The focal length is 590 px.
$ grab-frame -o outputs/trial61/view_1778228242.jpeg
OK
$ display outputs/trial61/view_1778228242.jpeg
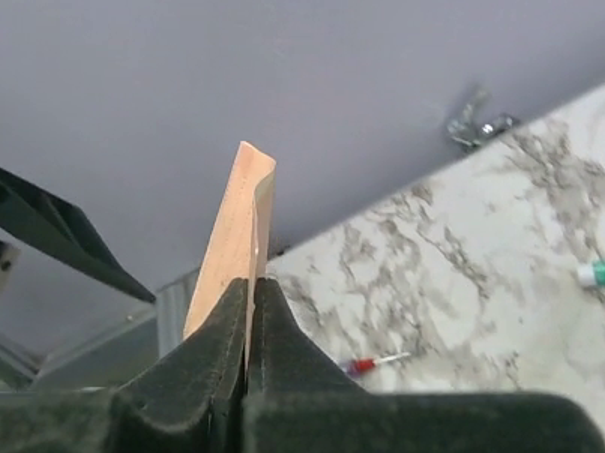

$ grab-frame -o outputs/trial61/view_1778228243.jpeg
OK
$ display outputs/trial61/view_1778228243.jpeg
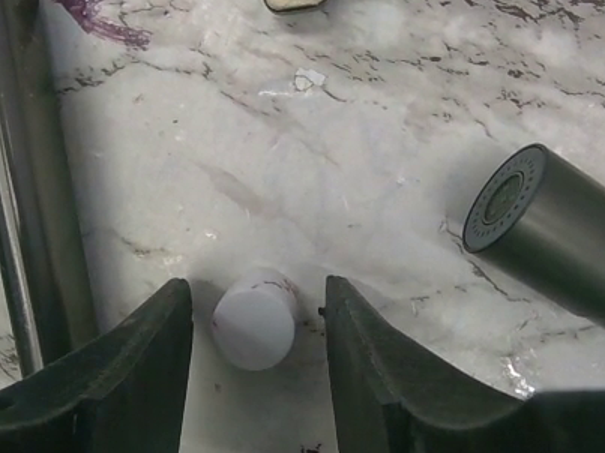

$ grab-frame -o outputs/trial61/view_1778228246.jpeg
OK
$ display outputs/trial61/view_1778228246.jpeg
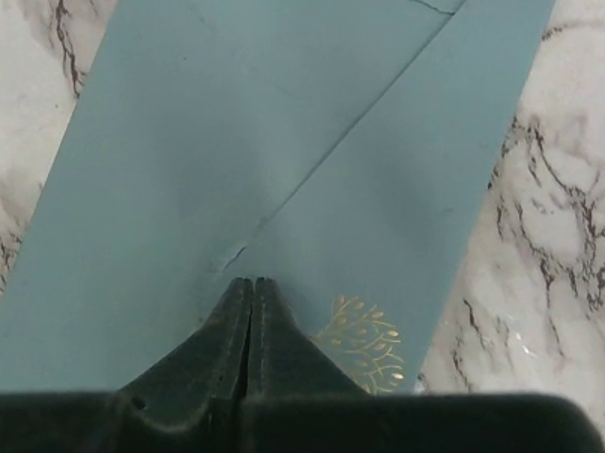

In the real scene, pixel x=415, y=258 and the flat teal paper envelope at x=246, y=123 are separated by 5.6 cm, point to point.
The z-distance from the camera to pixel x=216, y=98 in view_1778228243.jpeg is 14.8 cm.
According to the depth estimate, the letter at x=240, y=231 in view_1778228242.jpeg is 17.1 cm from the camera.
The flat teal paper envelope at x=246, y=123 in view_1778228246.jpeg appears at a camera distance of 15.6 cm.
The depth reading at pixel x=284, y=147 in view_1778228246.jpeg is 15.5 cm.
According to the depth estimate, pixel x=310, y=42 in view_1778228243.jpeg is 14.5 cm from the camera.
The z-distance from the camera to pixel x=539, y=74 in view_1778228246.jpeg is 15.7 cm.
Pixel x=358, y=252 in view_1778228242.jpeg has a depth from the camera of 64.7 cm.
